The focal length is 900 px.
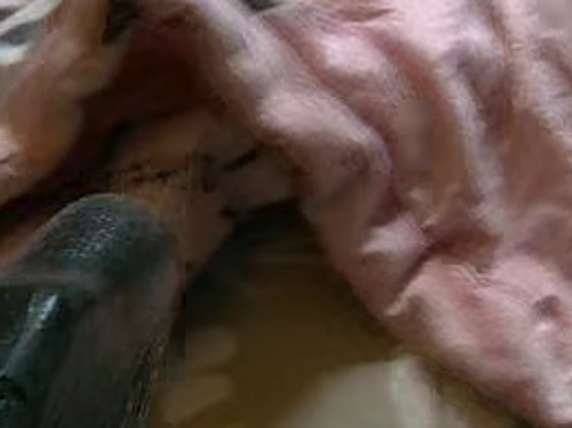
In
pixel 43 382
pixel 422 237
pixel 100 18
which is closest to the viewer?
pixel 43 382

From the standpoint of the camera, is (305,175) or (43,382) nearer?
(43,382)

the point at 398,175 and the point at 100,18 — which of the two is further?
the point at 398,175

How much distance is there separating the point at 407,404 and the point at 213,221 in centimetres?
9.7

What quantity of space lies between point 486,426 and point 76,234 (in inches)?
9.82

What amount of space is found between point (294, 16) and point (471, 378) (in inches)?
5.94

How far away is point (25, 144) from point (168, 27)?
0.060 m

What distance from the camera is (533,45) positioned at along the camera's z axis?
400 mm

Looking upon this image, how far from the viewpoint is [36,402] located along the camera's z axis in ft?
0.219

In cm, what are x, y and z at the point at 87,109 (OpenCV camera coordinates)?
(-6.5, -3.5, 30.7)

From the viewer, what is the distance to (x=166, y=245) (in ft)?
0.336

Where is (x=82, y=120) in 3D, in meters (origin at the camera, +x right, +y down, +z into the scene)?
(-0.067, -0.031, 0.308)

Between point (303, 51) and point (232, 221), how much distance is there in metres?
0.070

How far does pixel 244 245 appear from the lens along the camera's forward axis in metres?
0.363

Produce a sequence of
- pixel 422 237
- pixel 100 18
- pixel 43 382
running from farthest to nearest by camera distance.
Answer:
pixel 422 237
pixel 100 18
pixel 43 382

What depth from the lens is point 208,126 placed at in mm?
314

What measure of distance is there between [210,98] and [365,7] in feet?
0.360

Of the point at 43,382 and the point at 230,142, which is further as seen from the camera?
the point at 230,142

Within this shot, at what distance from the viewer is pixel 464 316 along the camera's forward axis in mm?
327

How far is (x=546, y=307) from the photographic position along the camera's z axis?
0.333 m

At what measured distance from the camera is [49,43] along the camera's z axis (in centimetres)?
30.5

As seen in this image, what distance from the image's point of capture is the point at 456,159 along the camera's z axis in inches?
13.86

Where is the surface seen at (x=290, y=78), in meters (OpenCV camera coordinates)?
(0.002, -0.048, 0.315)
